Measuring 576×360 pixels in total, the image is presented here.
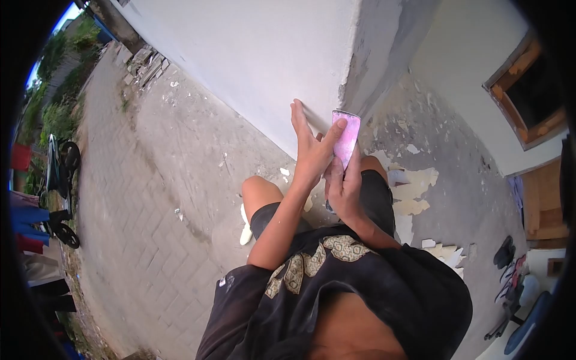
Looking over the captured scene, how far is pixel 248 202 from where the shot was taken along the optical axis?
2.022 ft

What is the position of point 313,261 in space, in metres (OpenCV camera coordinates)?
(0.038, 0.153, 0.325)

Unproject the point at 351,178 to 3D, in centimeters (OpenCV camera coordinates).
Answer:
(9.4, -0.4, 28.8)

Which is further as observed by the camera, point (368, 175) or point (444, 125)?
point (444, 125)

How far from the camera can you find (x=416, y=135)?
2.458 ft

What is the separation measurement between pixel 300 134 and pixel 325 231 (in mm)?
292

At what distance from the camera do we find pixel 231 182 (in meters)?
0.92

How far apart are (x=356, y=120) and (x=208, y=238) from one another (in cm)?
95.6

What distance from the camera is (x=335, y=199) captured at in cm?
30.1

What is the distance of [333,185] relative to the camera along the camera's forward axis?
29.8 centimetres

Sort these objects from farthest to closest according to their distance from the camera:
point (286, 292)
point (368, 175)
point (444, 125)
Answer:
point (444, 125) > point (368, 175) > point (286, 292)

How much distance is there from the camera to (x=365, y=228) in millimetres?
323

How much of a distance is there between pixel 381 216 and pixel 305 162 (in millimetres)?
384

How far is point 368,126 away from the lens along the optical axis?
780 mm

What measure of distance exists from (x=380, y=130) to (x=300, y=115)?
63.9 cm

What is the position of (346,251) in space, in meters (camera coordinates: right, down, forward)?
(0.092, 0.122, 0.292)

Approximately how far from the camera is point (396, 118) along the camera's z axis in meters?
0.77

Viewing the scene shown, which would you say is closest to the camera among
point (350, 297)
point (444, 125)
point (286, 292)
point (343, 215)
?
point (350, 297)

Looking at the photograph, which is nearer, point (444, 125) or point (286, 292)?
point (286, 292)

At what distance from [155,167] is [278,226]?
120.2cm

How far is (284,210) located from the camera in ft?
1.00

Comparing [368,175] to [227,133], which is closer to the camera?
[368,175]

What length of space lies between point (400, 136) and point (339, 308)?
828 millimetres
